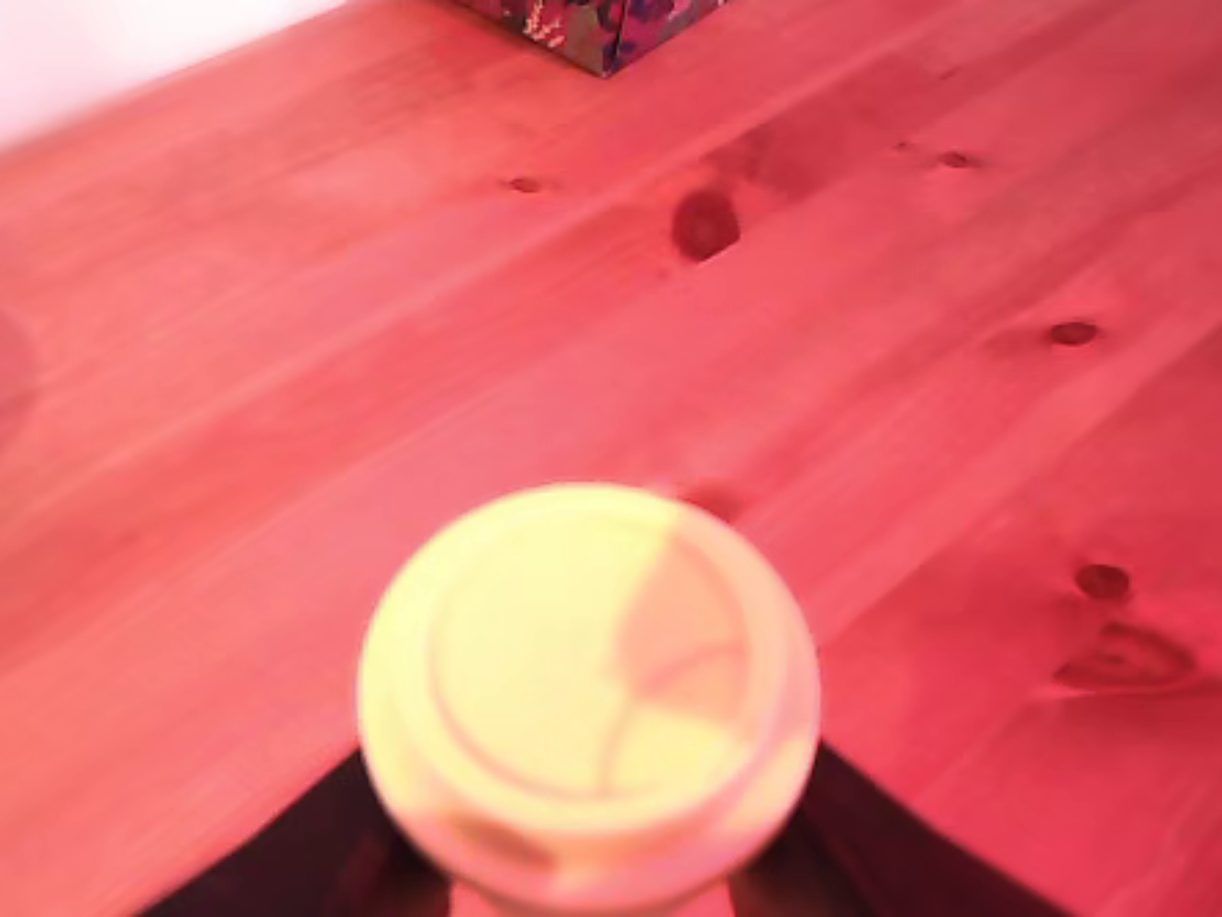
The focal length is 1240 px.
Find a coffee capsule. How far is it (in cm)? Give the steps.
Location: (593, 689)
Opposite edges: (432, 858), (747, 543)
Size in pixels = √((747 − 432)² + (858 − 543)²) = 445 px
True size ≈ 3.4 cm
Depth = focal length × true size / size in pixels = 1240 × 3.4 / 445 = 9.5 cm
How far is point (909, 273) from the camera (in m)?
0.465
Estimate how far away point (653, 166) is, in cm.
51.4
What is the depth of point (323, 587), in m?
0.373
